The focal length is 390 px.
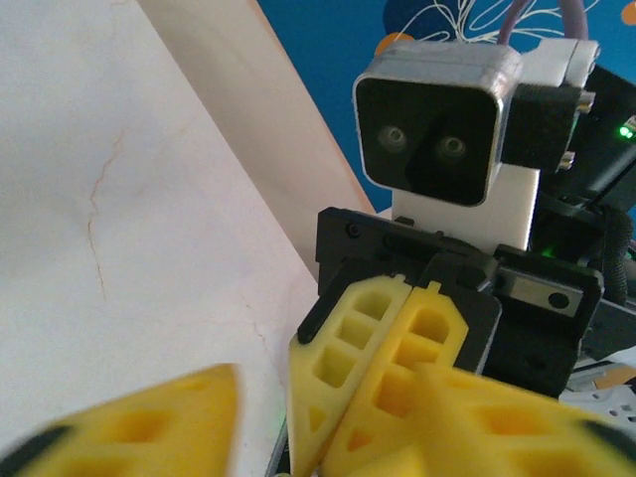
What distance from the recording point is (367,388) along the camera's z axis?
0.102 m

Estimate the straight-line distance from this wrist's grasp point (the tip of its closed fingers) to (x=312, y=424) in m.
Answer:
0.013

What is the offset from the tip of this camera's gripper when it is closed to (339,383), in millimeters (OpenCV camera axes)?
(4, 6, 17)

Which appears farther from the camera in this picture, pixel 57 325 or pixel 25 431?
pixel 57 325

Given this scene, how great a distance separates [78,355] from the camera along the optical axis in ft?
0.851

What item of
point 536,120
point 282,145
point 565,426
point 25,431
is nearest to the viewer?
point 565,426

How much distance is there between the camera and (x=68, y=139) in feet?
1.065

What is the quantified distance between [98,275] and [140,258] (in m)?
0.045

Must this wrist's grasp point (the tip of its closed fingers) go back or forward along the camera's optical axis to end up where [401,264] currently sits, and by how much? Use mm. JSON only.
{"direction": "forward", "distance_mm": 48}

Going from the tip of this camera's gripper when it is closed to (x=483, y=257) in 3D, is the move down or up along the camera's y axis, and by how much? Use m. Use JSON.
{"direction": "up", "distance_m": 0.028}

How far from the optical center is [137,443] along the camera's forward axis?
0.060 meters

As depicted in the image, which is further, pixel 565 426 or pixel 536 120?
pixel 536 120

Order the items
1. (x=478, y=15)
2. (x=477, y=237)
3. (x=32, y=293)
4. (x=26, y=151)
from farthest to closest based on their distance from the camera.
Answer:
(x=478, y=15)
(x=26, y=151)
(x=32, y=293)
(x=477, y=237)

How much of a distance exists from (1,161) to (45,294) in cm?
9.9

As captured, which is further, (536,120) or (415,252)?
(415,252)

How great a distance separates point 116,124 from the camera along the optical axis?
38.2cm

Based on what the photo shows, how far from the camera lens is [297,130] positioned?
1.944ft

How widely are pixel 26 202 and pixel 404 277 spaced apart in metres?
0.276

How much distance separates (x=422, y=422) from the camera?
0.086 metres

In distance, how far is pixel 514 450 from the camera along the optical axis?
0.056 m

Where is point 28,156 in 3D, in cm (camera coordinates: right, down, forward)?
(-21.6, -6.1, 28.8)

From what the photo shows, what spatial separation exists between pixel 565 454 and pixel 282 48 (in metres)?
0.587

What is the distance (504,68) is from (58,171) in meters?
0.324

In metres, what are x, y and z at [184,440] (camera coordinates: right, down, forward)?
(-0.021, 0.032, 0.062)

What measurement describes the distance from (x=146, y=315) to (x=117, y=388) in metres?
0.063

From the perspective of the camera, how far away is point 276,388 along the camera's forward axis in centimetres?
42.7

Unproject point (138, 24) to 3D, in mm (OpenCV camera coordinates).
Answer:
(-228, -270, 489)
